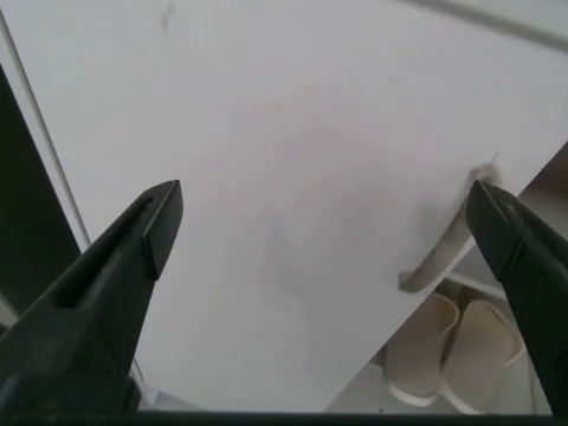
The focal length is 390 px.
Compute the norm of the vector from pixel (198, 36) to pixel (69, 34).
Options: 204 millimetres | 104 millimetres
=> 104 millimetres
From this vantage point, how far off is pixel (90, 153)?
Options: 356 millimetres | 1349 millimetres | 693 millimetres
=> 356 millimetres
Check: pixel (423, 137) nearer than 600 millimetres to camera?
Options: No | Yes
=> Yes
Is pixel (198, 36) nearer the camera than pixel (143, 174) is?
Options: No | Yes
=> Yes
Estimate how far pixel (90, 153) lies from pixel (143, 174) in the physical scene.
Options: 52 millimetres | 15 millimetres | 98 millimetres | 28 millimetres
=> 52 millimetres
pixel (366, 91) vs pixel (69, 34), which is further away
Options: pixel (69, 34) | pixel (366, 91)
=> pixel (69, 34)
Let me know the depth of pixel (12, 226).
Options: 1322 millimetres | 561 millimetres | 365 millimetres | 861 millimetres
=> 561 millimetres
